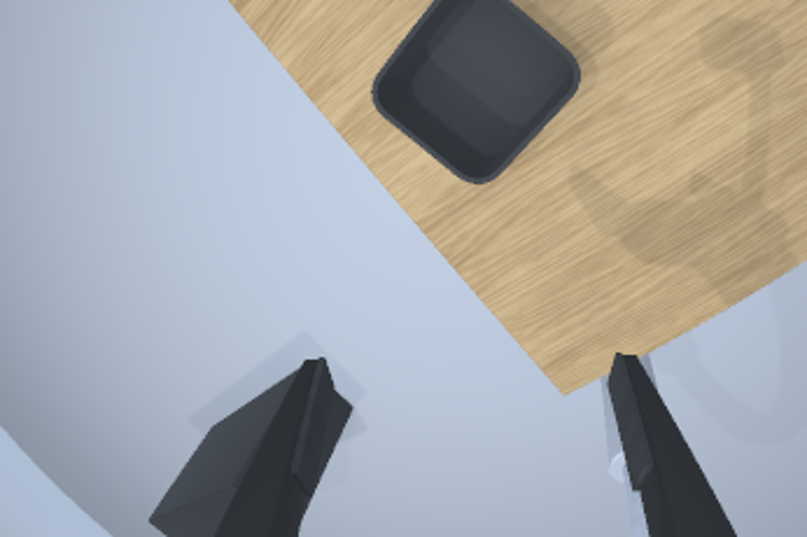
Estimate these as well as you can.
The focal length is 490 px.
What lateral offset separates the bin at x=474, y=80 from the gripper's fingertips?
0.7 cm right
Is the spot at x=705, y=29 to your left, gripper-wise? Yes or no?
No
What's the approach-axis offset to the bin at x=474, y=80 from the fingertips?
34.9 cm
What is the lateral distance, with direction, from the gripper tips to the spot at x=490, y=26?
2.2 cm right
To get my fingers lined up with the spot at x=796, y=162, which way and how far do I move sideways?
33.3 cm right
